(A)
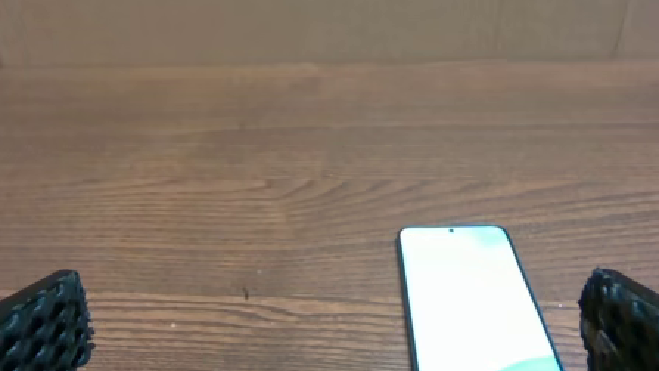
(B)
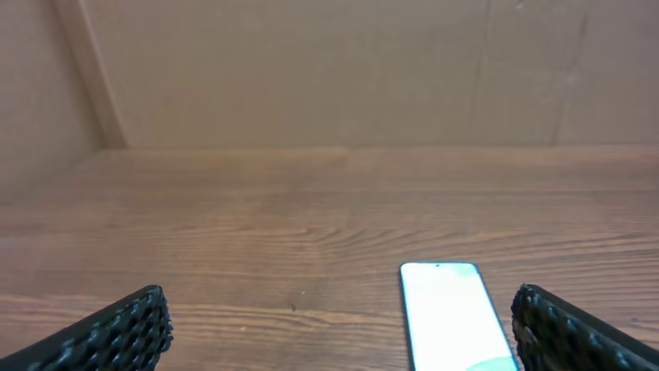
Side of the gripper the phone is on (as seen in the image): right
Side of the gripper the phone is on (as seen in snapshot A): right
